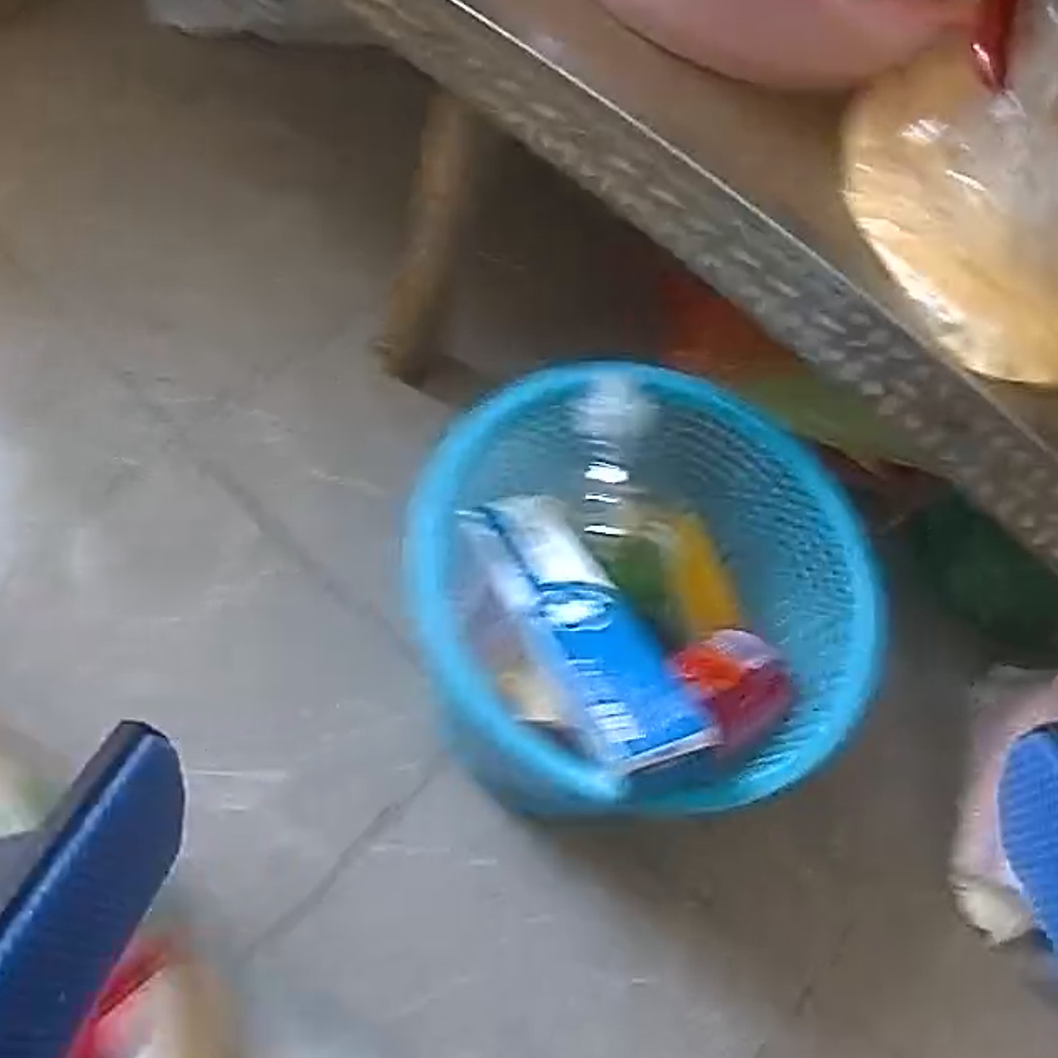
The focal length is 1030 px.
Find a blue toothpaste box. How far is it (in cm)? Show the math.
Location: (546, 589)
Edge pixels: (532, 670), (624, 603)
Span in the image = √((624 - 532)² + (670 - 603)²) = 114 px
Actual span ≈ 5.5 cm
Depth = focal length · actual span / span in the image = 1030 · 5.5 / 114 = 49.7 cm
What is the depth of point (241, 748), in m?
0.617
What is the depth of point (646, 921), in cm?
62.6
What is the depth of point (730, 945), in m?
0.630
